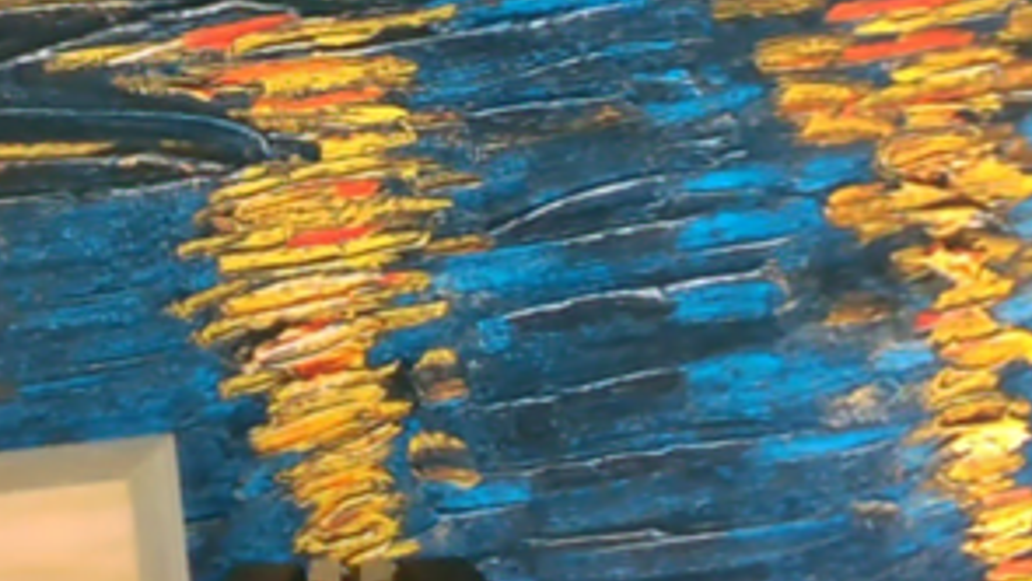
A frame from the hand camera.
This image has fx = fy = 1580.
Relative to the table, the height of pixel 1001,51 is 0.0 inches.
